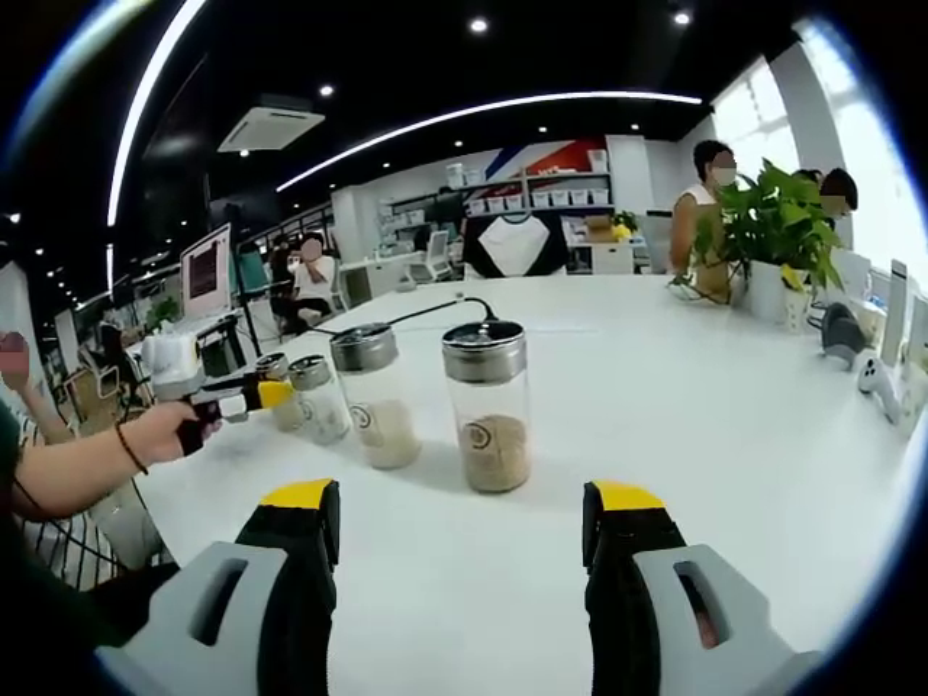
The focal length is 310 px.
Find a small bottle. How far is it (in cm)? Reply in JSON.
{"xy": [366, 354], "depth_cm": 21.8}
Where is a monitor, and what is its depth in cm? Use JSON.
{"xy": [205, 261], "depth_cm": 63.0}
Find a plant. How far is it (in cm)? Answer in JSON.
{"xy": [627, 218], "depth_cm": 249.2}
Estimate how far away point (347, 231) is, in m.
5.347
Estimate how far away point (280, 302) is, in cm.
211.4
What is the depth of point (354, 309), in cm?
96.0
